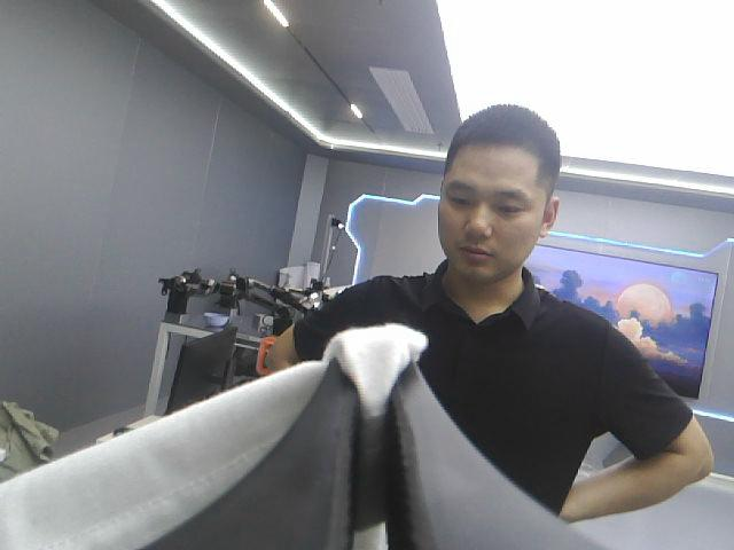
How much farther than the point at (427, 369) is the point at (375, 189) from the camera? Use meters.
Approximately 4.86 m.
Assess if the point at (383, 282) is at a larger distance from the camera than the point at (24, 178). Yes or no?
No.
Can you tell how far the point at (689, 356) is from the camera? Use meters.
Approximately 3.93 m.
